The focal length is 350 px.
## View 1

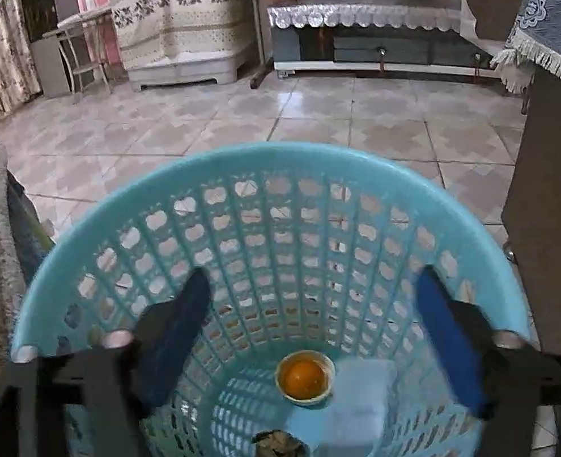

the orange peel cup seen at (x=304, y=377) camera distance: 33.7 centimetres
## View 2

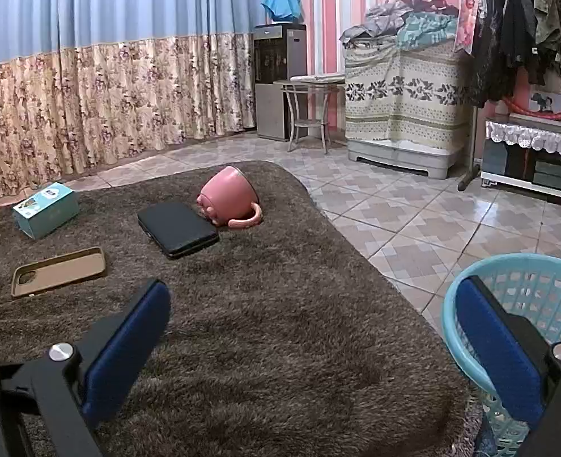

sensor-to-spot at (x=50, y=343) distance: 29.5 centimetres
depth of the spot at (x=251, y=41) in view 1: 181.7 centimetres
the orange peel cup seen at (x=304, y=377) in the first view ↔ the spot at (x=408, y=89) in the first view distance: 155.0 centimetres
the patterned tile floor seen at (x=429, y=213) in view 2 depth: 159.2 centimetres
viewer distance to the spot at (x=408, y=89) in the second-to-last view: 151.4 centimetres
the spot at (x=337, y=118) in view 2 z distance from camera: 268.8 centimetres
